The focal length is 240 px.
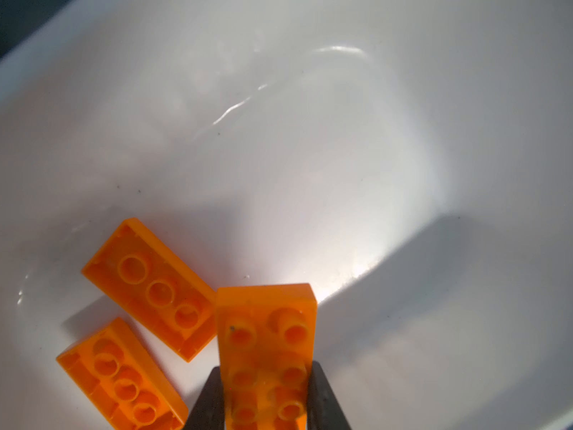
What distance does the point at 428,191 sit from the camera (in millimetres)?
132

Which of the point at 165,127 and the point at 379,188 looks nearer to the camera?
the point at 165,127

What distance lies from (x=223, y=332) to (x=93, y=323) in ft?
0.308

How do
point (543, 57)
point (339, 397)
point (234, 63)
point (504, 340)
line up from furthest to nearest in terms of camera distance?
point (339, 397)
point (504, 340)
point (234, 63)
point (543, 57)

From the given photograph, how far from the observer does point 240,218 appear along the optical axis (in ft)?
0.394

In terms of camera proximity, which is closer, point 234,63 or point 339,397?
point 234,63

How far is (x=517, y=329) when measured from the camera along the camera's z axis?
0.116 meters

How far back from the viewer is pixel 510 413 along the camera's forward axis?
10.1 cm

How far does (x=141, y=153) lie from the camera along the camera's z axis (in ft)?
0.328

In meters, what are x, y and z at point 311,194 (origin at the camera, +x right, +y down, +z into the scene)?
(0.012, -0.009, 0.125)

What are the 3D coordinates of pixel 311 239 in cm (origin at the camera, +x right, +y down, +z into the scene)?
(1.2, 1.3, 12.8)

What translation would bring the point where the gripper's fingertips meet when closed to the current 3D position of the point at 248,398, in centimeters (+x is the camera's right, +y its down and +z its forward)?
(-0.2, -0.1, -1.5)

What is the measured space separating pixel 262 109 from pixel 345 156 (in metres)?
0.045

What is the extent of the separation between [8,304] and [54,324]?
0.021 metres

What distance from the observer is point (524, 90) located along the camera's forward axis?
83 mm

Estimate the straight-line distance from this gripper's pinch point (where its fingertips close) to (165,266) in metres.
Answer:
0.061

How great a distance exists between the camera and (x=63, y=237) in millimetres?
100

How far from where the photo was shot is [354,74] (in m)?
0.114

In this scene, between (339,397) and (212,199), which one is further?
(339,397)

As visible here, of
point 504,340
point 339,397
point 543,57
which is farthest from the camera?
point 339,397

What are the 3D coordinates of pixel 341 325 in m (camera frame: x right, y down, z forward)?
(0.031, 0.060, 0.138)

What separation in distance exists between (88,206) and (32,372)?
0.082 m

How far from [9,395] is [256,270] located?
12.3 cm

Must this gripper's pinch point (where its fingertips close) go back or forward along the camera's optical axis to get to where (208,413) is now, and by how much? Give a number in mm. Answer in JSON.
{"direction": "back", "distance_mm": 26}

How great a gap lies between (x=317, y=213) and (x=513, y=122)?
7.5cm

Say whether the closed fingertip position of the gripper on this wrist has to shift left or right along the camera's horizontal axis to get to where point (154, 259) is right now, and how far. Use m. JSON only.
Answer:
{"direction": "left", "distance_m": 0.051}

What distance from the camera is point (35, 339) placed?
0.332 ft
